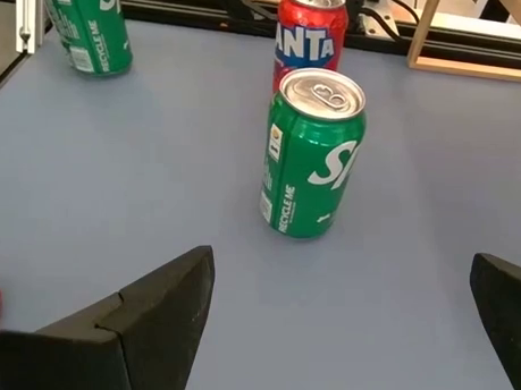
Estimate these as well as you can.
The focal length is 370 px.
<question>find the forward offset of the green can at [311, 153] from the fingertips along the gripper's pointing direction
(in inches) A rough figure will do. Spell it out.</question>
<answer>Five inches.</answer>
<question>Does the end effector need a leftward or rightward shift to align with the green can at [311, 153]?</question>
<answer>Left.</answer>
